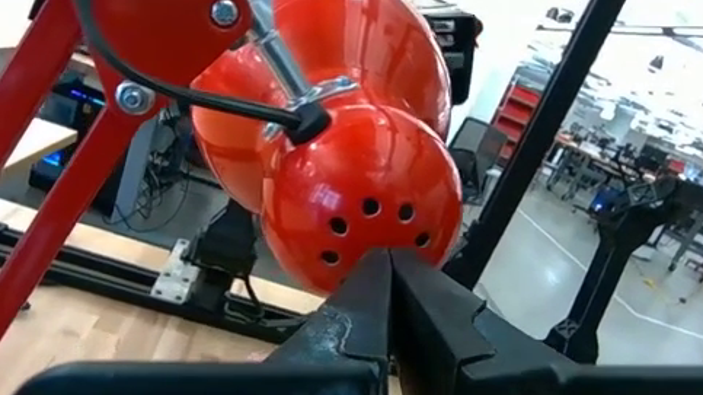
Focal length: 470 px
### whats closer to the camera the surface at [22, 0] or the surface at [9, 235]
surface at [9, 235]

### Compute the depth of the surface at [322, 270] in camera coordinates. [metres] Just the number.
0.14

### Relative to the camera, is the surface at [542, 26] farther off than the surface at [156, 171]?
Yes

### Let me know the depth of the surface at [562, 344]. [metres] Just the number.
0.84

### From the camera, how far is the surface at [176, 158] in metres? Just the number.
2.89

